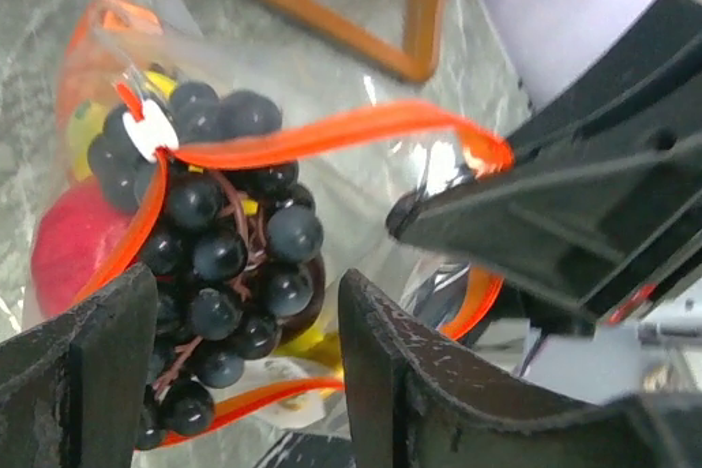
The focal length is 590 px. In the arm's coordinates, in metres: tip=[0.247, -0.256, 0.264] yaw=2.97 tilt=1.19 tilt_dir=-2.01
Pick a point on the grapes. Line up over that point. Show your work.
Grapes: at (218, 243)
Spot straight below the gripper: (179, 284)
Gap right in the picture ≈ 0.008 m
Gap up in the picture ≈ 0.013 m
Picture right, in the arm's axes = (cos(yaw), sin(yaw)) = (cos(2.97), sin(2.97)) = (-0.985, 0.171)
Picture up, in the arm's axes = (-sin(yaw), cos(yaw)) = (-0.171, -0.985)
Move = gap right × picture right + gap up × picture up = 0.008 × (-0.985, 0.171) + 0.013 × (-0.171, -0.985) = (-0.010, -0.011) m
Goal = tip + move = (0.247, -0.256) + (-0.010, -0.011) = (0.237, -0.267) m
Distance to move = √((-0.010)² + (-0.011)²) = 0.015 m
Lined up to begin with (within 0.02 m)? 0.015 < 0.02, so yes
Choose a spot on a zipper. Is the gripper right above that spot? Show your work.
Zipper: at (334, 134)
Spot straight below the gripper: (179, 284)
Gap right in the picture ≈ 0.027 m
Gap up in the picture ≈ 0.042 m
Picture right, in the arm's axes = (cos(yaw), sin(yaw)) = (cos(2.97), sin(2.97)) = (-0.985, 0.171)
Picture up, in the arm's axes = (-sin(yaw), cos(yaw)) = (-0.171, -0.985)
Move = gap right × picture right + gap up × picture up = 0.027 × (-0.985, 0.171) + 0.042 × (-0.171, -0.985) = (-0.034, -0.037) m
Goal = tip + move = (0.247, -0.256) + (-0.034, -0.037) = (0.213, -0.293) m
Distance to move = √((-0.034)² + (-0.037)²) = 0.050 m
Lined up (within 0.02 m)? 0.050 ≥ 0.02, so no
